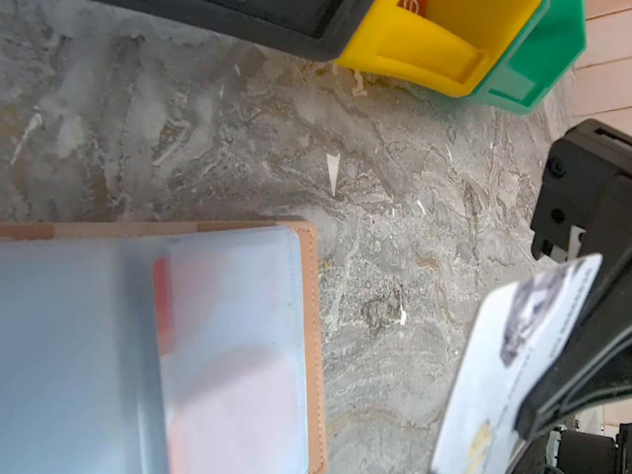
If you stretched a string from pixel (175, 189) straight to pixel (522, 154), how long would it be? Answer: 0.360 metres.
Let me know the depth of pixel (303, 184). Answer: 0.220 metres.
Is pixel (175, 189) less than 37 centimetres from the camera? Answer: Yes.
